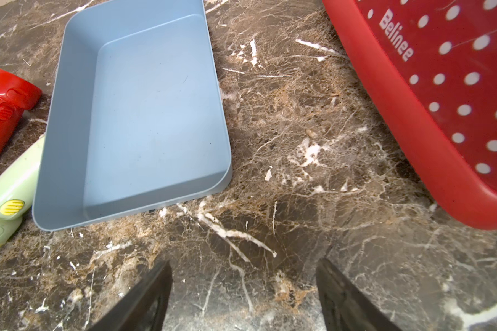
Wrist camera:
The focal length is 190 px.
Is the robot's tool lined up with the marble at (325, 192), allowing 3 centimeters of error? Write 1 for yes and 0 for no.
0
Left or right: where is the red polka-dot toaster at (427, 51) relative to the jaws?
right
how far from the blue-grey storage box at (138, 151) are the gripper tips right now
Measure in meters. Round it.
approx. 0.18 meters
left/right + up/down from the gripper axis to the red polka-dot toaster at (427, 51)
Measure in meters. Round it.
right 0.12 meters / up 0.10 meters
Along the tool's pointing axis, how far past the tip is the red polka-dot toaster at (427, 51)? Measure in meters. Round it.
approx. 0.08 meters
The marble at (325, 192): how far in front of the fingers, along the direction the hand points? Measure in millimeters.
approx. 82 millimeters
